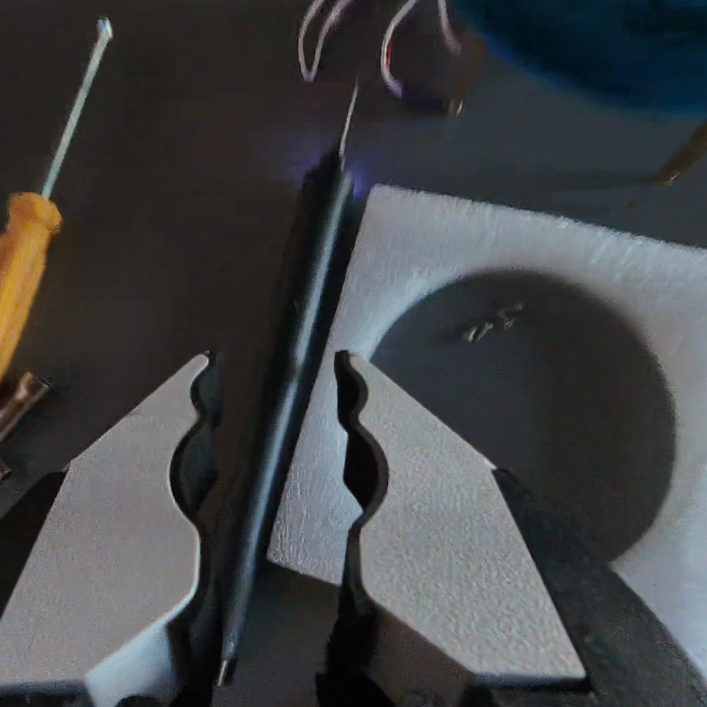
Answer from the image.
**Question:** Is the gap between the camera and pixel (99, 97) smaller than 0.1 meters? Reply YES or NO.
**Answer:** NO

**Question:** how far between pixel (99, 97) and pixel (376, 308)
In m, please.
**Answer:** Taking depth into account, pixel (99, 97) and pixel (376, 308) are 0.133 meters apart.

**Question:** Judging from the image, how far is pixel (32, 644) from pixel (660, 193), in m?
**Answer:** The distance separating pixel (32, 644) and pixel (660, 193) is roughly 0.207 meters.

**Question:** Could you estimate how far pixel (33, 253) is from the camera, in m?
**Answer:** Pixel (33, 253) appears at a camera distance of 0.170 meters.

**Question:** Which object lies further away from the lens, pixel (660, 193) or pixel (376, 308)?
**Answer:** Measured from the camera, the farther of pixel (660, 193) and pixel (376, 308) is pixel (660, 193).

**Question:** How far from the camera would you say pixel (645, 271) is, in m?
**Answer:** The camera is separated from pixel (645, 271) by 0.172 meters.

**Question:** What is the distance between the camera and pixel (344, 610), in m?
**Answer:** The distance between the lens and pixel (344, 610) is 0.150 meters.

